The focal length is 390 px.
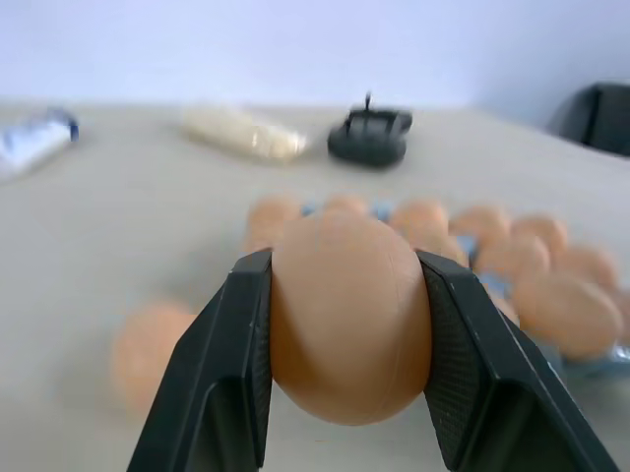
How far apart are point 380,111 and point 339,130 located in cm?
10.8

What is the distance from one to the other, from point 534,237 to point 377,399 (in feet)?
0.73

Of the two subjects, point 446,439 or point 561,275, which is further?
point 561,275

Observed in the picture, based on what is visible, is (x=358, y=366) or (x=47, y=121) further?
(x=47, y=121)

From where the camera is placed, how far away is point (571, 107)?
96.3 centimetres

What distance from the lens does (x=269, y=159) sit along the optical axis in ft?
1.56

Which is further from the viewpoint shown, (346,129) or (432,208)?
(346,129)

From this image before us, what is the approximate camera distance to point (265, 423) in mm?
72

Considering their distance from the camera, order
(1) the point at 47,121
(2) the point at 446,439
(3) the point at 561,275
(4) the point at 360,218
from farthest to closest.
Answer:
(1) the point at 47,121
(3) the point at 561,275
(4) the point at 360,218
(2) the point at 446,439

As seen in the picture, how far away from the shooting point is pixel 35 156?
0.37 meters

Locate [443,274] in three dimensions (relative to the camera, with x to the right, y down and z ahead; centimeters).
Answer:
(2.7, 0.7, 7.9)

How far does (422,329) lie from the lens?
0.08 m

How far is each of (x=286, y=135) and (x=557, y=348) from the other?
37.3 cm

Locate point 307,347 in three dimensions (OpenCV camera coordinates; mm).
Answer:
(-1, 22, 78)

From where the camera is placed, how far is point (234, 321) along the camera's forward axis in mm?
67

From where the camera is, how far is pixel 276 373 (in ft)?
0.27

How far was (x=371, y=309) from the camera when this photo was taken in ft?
0.25

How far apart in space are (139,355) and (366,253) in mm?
121

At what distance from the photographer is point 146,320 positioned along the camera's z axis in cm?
17.0

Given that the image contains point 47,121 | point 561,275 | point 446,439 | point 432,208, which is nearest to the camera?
point 446,439

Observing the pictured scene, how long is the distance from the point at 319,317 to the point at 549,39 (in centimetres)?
104.0

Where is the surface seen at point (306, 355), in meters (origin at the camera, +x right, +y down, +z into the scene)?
(-0.001, 0.024, 0.078)
